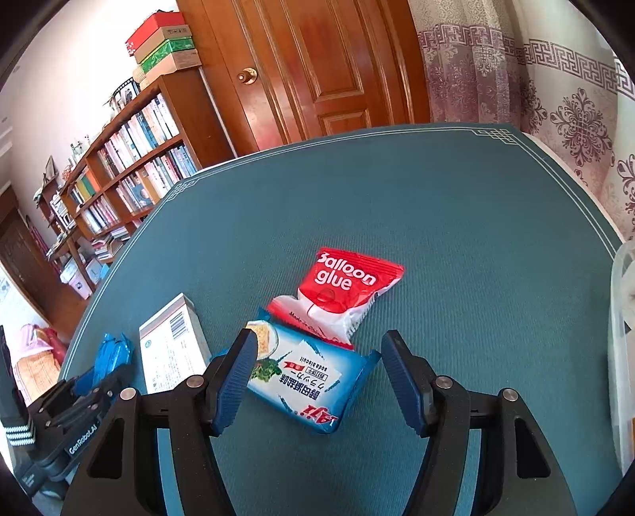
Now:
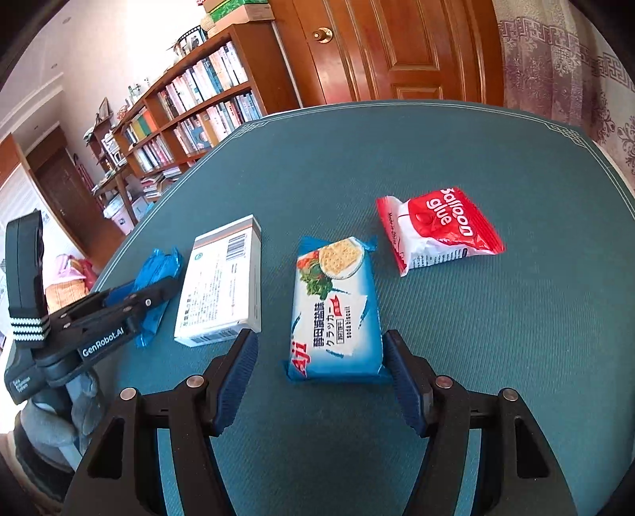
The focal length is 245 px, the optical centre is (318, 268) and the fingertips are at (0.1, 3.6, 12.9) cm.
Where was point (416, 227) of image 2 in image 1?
[327, 308]
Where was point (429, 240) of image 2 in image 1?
[349, 312]
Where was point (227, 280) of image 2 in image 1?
[181, 355]
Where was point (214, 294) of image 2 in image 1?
[174, 372]
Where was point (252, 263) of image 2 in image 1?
[197, 336]
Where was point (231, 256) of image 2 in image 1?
[176, 334]
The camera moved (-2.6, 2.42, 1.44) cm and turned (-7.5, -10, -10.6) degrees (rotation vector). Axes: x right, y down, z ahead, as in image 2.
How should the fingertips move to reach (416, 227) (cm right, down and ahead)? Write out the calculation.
Same point in image 1: (327, 308)
Lens distortion: too large to triangulate
Estimated depth ≈ 13.3 cm
Right of the camera ≈ 5.8 cm
Down from the camera ≈ -2.4 cm
Offset = (right, down, depth) − fingertips = (5.8, -2.4, 13.3) − (0.1, 3.6, 12.9) = (5.7, -6.0, 0.4) cm
Would the fingertips close on that exact spot? no
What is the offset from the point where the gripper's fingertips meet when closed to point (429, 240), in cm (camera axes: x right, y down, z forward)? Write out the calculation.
Same point in image 1: (349, 312)
Lens distortion: too large to triangulate
Estimated depth ≈ 12.5 cm
Right of the camera ≈ 6.2 cm
Down from the camera ≈ -1.5 cm
Offset = (right, down, depth) − fingertips = (6.2, -1.5, 12.5) − (0.1, 3.6, 12.9) = (6.1, -5.1, -0.4) cm
Would the fingertips close on that exact spot? no
